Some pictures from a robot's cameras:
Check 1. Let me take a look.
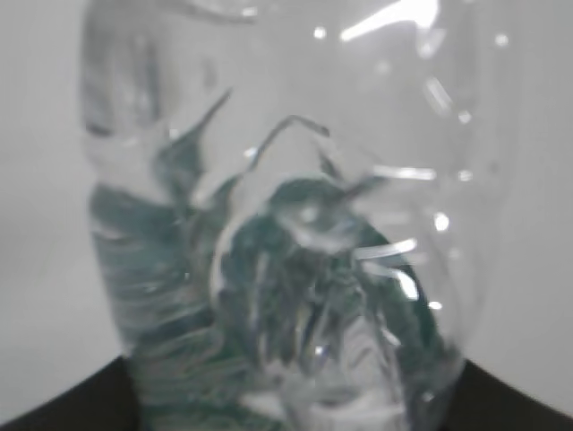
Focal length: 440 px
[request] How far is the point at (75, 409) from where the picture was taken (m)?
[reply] About 0.063 m.
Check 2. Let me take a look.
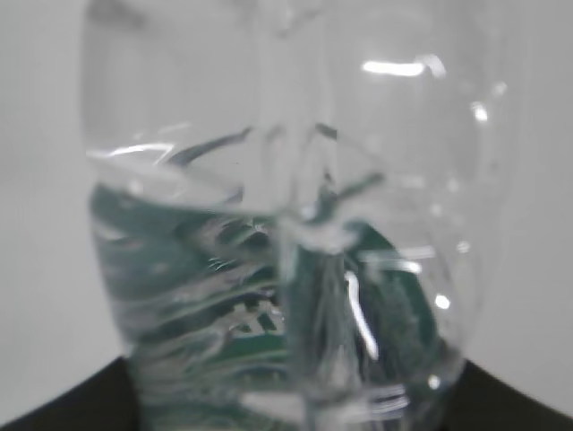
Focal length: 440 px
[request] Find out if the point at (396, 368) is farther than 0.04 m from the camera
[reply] Yes.
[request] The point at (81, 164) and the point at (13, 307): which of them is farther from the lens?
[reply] The point at (81, 164).
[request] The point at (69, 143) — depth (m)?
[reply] About 0.293 m.
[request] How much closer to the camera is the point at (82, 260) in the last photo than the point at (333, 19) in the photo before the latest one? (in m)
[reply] 0.062 m.
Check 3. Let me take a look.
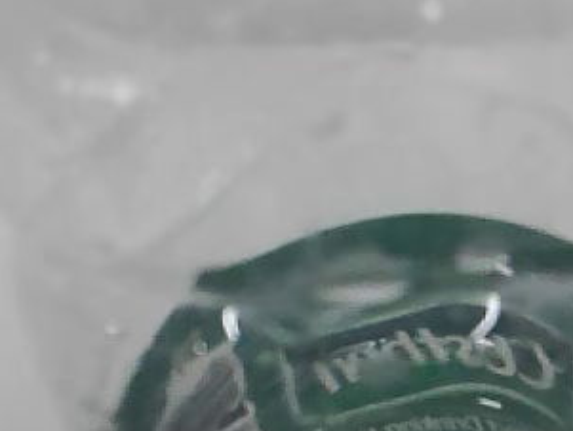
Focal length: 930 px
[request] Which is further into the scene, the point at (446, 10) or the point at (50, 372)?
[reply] The point at (446, 10).
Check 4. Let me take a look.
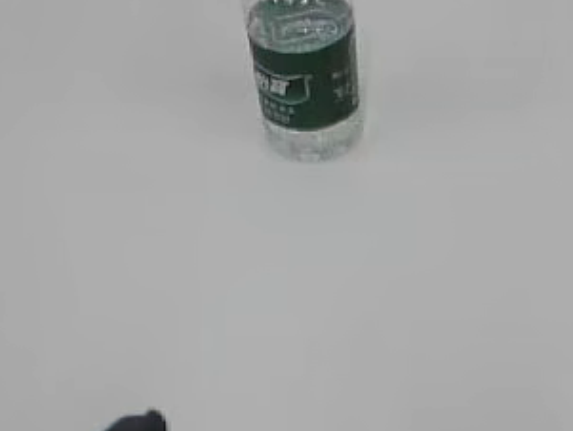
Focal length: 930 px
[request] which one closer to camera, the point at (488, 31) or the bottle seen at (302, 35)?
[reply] The bottle seen at (302, 35).
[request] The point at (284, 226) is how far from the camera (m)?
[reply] About 0.516 m.
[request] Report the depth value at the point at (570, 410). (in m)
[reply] About 0.414 m.
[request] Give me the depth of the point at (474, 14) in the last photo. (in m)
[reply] About 0.638 m.
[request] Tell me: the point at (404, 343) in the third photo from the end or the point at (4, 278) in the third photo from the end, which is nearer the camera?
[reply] The point at (404, 343) in the third photo from the end.
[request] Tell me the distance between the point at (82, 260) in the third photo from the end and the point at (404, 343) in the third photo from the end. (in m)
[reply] About 0.269 m.
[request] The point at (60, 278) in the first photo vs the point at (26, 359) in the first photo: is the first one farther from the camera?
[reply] Yes.
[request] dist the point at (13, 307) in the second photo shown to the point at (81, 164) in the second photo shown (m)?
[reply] About 0.103 m.
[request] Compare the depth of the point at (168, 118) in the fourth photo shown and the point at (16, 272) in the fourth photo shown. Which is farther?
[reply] The point at (168, 118) in the fourth photo shown.
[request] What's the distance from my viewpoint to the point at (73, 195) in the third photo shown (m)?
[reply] About 0.309 m.
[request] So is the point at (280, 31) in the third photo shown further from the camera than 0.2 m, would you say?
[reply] Yes.
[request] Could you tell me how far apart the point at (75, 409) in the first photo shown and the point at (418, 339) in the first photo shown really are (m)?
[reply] About 0.060 m.
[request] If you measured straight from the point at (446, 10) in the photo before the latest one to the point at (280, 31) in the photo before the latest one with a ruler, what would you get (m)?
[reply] About 0.067 m.
